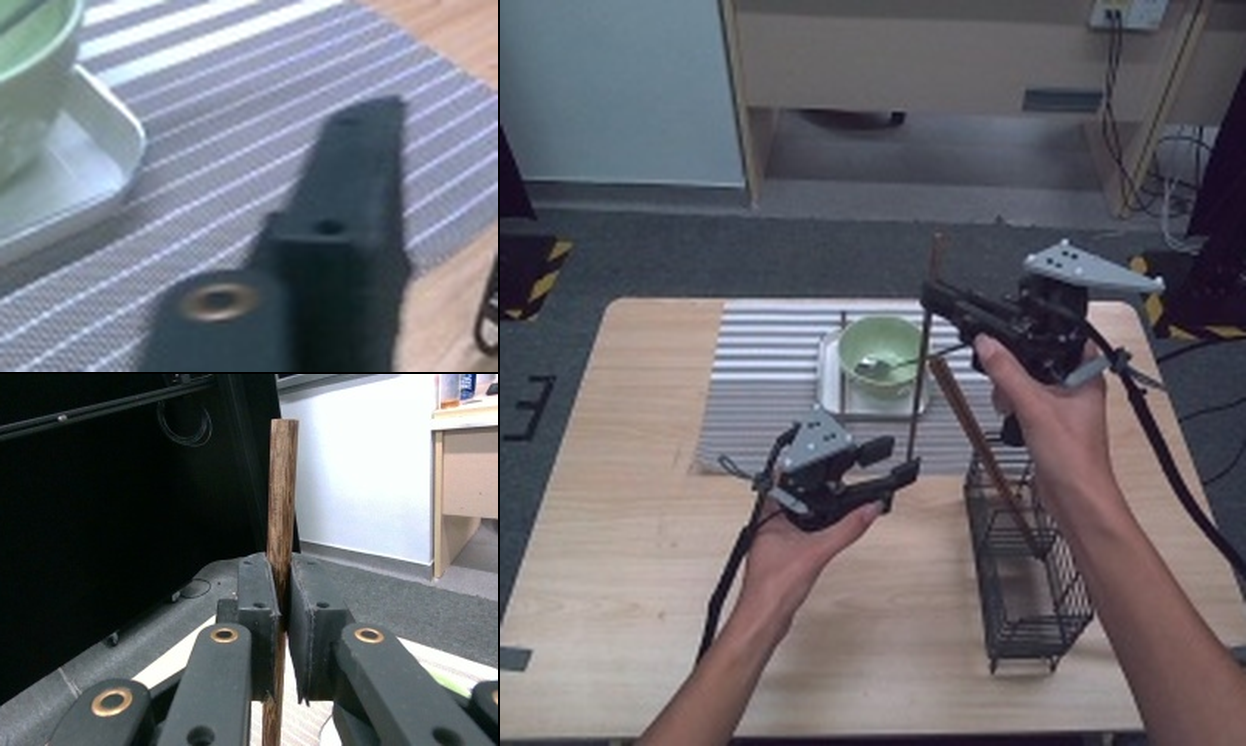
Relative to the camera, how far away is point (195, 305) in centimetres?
7.2

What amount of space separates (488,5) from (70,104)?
8.91 inches

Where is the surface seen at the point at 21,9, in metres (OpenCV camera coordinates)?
(-0.074, -0.060, 0.300)

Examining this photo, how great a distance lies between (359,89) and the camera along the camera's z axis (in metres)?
0.370

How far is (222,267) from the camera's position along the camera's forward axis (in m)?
0.294

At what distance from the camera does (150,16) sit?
0.403m

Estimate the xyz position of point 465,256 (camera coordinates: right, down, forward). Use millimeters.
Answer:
(80, 27, 301)

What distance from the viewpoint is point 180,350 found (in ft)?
0.220

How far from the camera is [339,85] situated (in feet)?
1.223

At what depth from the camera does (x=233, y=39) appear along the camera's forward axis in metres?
0.394

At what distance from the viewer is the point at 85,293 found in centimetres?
28.5

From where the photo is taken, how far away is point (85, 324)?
0.277 meters

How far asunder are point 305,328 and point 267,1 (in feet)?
1.175

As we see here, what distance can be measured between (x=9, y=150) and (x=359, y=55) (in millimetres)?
171

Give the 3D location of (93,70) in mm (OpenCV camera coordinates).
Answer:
(-63, -50, 370)
